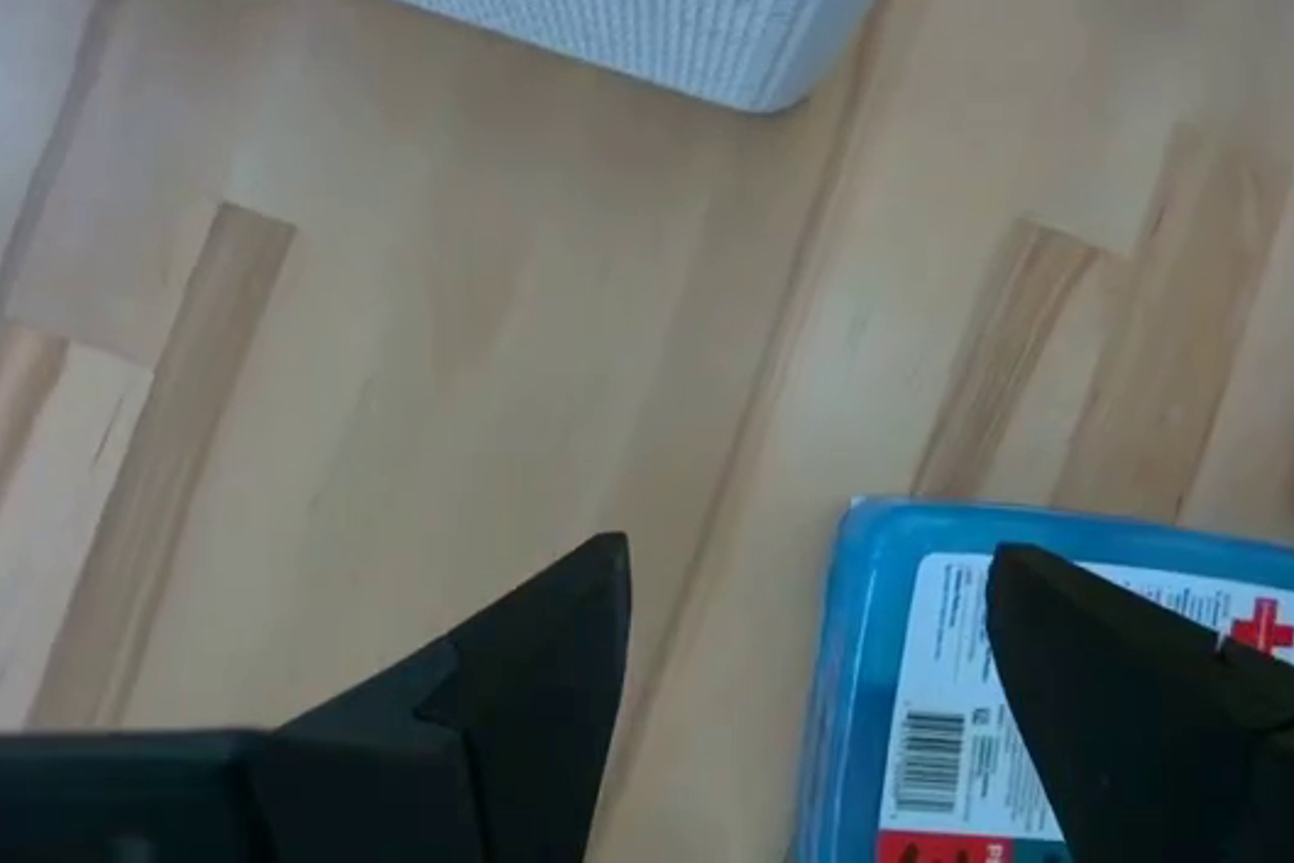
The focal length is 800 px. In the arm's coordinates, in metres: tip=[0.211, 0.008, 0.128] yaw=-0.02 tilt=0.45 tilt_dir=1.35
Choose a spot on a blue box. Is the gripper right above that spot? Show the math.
Blue box: pixel (947, 656)
Spot straight below the gripper: (733, 534)
Offset right in the image ≈ 0.051 m
Offset up in the image ≈ -0.029 m
Image right, in the arm's axes = (cos(yaw), sin(yaw)) = (cos(-0.02), sin(-0.02)) = (1.000, -0.020)
Image up, in the arm's axes = (-sin(yaw), cos(yaw)) = (0.020, 1.000)
Move = offset right * image right + offset up * image up = 0.051 * (1.000, -0.020) + (-0.029) * (0.020, 1.000) = (0.050, -0.030) m
Target = tip + move = (0.211, 0.008) + (0.050, -0.030) = (0.261, -0.022) m
Length of the move = sqrt(0.050^2 + (-0.030)^2) = 0.058 m
Lined up (within 0.02 m)? 0.058 >= 0.02, so no
